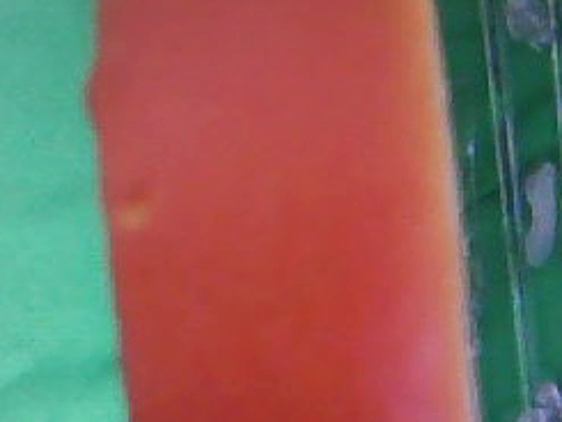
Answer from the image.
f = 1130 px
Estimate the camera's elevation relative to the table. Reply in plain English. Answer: It's 188 mm up.
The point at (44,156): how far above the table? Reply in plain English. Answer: Its height is 0 mm.
